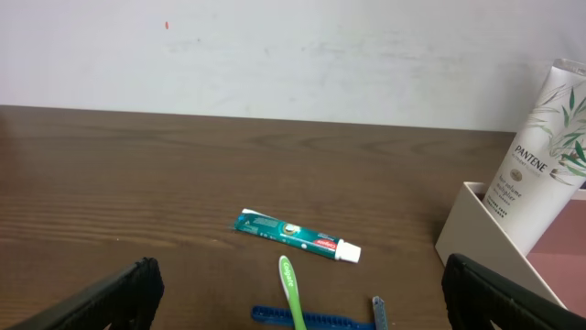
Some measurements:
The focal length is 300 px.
Operator: I'm trying to tell which is farther from the camera, the surface at 439,298 or the surface at 173,191.
A. the surface at 439,298
B. the surface at 173,191
Robot: B.
Operator: what depth is the surface at 142,71 at
A. 0.557 meters
B. 0.274 meters
Robot: A.
Operator: the depth at the surface at 258,224?
A. 1.410 meters
B. 0.334 meters
C. 0.686 meters
D. 2.898 meters
Robot: B.
Operator: Estimate the camera's range to the surface at 474,113.
A. 2.794 meters
B. 1.028 meters
C. 0.623 meters
D. 1.694 meters
Robot: C.
Operator: Distance of the surface at 123,249 from camera < 0.2 meters?
A. No
B. Yes
Robot: A.
